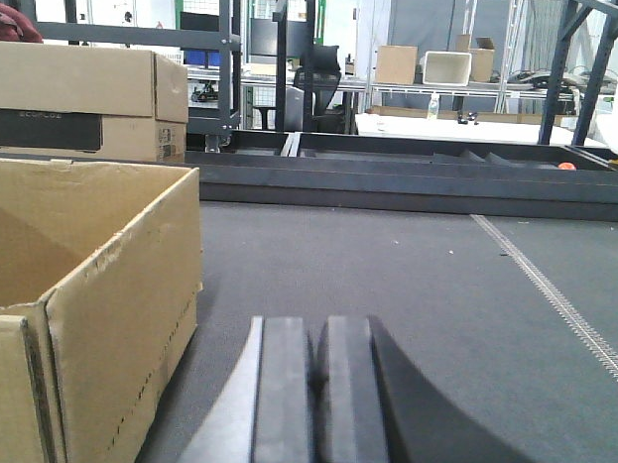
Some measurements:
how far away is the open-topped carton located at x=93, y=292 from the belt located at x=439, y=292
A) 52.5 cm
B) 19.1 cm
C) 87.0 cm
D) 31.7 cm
A
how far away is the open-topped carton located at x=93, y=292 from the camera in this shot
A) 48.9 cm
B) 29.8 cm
B
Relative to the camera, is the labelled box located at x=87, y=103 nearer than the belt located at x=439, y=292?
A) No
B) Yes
A
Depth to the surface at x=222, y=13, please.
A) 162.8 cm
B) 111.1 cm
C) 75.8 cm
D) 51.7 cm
A
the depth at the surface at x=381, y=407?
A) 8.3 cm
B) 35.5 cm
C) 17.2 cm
A
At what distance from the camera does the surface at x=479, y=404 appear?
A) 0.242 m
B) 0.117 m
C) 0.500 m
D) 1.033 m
C
